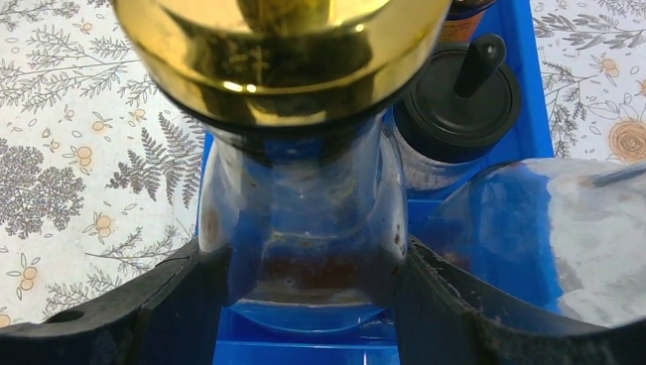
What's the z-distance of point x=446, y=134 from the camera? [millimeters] 217 mm.
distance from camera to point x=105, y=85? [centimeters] Maybe 34.4 cm.
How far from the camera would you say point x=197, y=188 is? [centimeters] 32.0 cm.
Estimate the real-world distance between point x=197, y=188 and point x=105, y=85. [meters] 0.121 m or so.
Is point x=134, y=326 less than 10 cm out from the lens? yes
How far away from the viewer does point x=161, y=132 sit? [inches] Close to 13.1 in.
